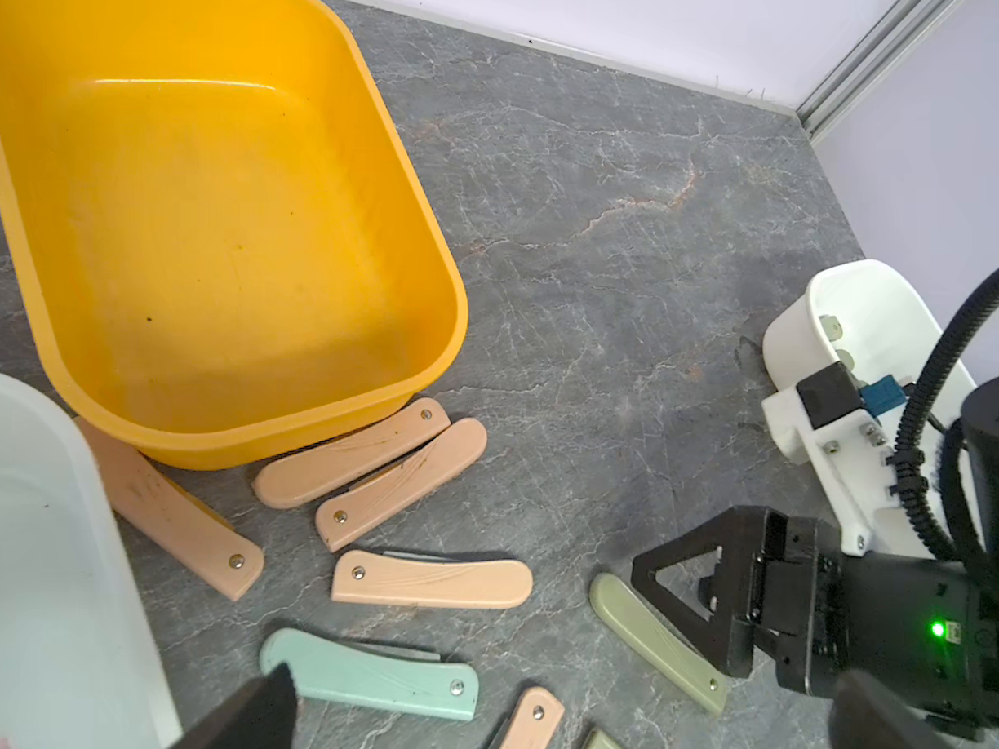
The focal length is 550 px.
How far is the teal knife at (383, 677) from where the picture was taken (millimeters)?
Roughly 247 mm from the viewpoint.

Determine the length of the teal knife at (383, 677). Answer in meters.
Best guess, 0.097 m.

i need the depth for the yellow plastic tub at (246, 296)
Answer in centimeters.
I'd estimate 29.2 cm.

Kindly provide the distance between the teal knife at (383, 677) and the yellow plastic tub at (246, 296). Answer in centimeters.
I get 19.4 cm.

